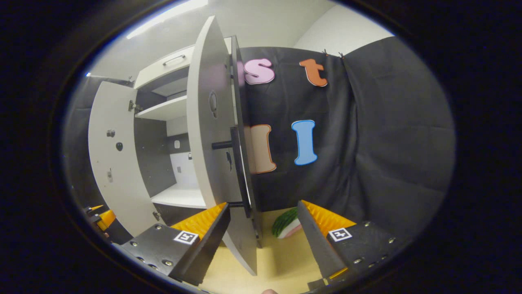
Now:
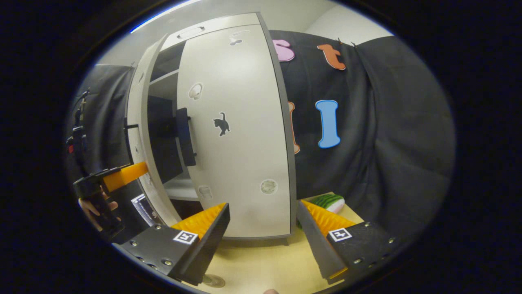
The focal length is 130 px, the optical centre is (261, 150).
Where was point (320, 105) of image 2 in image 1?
[296, 125]
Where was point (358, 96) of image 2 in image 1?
[338, 112]
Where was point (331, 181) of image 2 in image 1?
[309, 194]
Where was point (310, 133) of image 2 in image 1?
[287, 152]
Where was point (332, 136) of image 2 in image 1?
[309, 154]
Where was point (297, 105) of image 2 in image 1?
[274, 127]
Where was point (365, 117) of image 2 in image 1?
[345, 133]
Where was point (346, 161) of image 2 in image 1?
[324, 176]
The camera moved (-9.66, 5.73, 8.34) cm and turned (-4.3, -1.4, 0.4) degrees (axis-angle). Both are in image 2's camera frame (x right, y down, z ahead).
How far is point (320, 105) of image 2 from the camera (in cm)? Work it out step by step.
In image 1: (296, 125)
Lens distortion: too large to triangulate
Depth by eye ≈ 60.6 cm
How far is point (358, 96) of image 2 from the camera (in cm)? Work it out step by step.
In image 1: (338, 112)
Lens distortion: too large to triangulate
Depth by eye ≈ 57.8 cm
